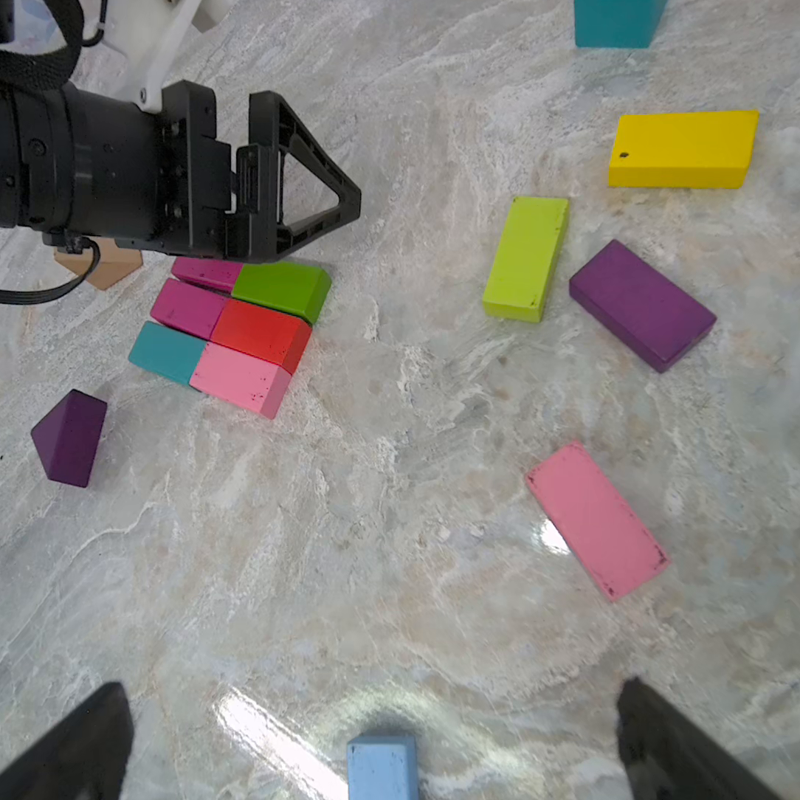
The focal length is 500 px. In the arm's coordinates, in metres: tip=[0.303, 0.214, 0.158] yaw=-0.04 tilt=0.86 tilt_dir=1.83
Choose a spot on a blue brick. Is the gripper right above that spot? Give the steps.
Blue brick: pixel (383, 799)
Where the gripper would land: (491, 655)
Error right in the image ~ -0.047 m
Error up in the image ~ -0.053 m
Image right, in the arm's axes = (cos(yaw), sin(yaw)) = (cos(-0.04), sin(-0.04)) = (0.999, -0.040)
Image up, in the arm's axes = (-sin(yaw), cos(yaw)) = (0.040, 0.999)
Move = error right * image right + error up * image up = -0.047 * (0.999, -0.040) + (-0.053) * (0.040, 0.999) = (-0.049, -0.051) m
Target = tip + move = (0.303, 0.214) + (-0.049, -0.051) = (0.254, 0.163) m
Length of the move = sqrt((-0.049)**2 + (-0.051)**2) = 0.071 m
Lined up (within 0.02 m)? 0.071 >= 0.02, so no
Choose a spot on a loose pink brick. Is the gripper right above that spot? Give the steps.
Loose pink brick: pixel (597, 520)
Where the gripper would land: (491, 655)
Error right in the image ~ 0.050 m
Error up in the image ~ 0.052 m
Image right, in the arm's axes = (cos(yaw), sin(yaw)) = (cos(-0.04), sin(-0.04)) = (0.999, -0.040)
Image up, in the arm's axes = (-sin(yaw), cos(yaw)) = (0.040, 0.999)
Move = error right * image right + error up * image up = 0.050 * (0.999, -0.040) + 0.052 * (0.040, 0.999) = (0.052, 0.050) m
Target = tip + move = (0.303, 0.214) + (0.052, 0.050) = (0.355, 0.264) m
Length of the move = sqrt(0.052**2 + 0.050**2) = 0.072 m
Lined up (within 0.02 m)? 0.072 >= 0.02, so no
